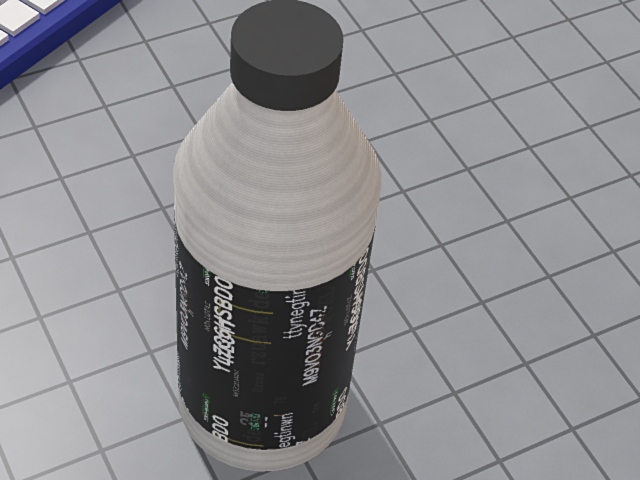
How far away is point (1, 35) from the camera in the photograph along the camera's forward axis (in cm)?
57.8

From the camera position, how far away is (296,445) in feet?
1.51

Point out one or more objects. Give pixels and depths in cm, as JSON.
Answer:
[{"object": "bottle", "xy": [272, 245], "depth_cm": 37.4}]

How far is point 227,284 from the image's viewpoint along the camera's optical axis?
0.39m

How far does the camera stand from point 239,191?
370mm

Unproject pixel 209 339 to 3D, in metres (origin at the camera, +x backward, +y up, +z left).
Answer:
(-0.418, -0.031, 0.035)

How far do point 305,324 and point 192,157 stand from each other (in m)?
0.06

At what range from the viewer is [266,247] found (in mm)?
375

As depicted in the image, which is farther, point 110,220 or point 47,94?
point 47,94

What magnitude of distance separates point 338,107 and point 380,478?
158 mm

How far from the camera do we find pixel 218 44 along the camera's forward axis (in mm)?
608

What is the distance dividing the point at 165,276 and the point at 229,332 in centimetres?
11.8

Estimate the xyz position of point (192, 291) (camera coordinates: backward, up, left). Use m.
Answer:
(-0.408, -0.016, 0.039)

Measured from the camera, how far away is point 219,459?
0.47m

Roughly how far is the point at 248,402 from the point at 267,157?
0.344 ft

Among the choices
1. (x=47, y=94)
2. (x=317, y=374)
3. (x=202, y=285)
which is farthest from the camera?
(x=47, y=94)

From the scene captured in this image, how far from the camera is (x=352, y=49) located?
2.010 feet

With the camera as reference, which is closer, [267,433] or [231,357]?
[231,357]
